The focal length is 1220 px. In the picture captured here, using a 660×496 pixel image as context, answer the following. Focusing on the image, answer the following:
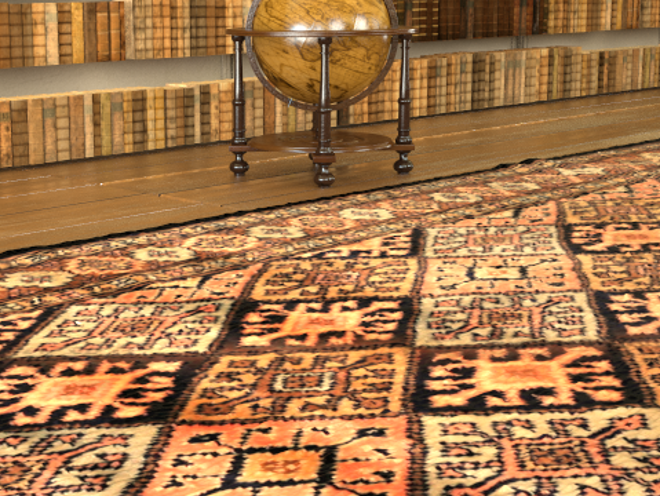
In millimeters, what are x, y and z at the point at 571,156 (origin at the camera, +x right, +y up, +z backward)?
(1720, 664, -9041)

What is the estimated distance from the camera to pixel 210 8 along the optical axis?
397 inches

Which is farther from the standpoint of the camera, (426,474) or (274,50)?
(274,50)

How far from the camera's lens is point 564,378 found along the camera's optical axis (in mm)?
3979

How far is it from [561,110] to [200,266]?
25.3 ft

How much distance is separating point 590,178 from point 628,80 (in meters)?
6.78

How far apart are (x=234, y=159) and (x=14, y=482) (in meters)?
6.11

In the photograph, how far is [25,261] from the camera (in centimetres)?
551

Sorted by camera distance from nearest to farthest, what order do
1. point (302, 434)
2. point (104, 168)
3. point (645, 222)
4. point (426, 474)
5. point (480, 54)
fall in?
1. point (426, 474)
2. point (302, 434)
3. point (645, 222)
4. point (104, 168)
5. point (480, 54)

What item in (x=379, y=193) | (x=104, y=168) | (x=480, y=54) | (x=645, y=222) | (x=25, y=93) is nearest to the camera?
(x=645, y=222)

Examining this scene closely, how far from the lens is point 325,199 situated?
720 cm

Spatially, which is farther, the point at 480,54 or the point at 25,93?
the point at 480,54

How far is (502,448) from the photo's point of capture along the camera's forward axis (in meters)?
3.37

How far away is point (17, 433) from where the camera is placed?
340 centimetres

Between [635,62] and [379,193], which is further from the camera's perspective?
[635,62]

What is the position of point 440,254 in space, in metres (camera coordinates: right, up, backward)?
(0.50, -0.03, -5.77)

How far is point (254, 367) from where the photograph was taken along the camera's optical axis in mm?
4035

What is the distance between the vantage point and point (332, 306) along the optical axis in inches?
189

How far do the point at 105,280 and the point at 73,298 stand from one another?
0.31 meters

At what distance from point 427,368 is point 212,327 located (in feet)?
2.83

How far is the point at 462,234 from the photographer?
20.4 ft

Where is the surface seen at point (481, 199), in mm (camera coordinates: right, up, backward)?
(869, 286, -7227)

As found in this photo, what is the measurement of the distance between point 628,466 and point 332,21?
4.89 metres
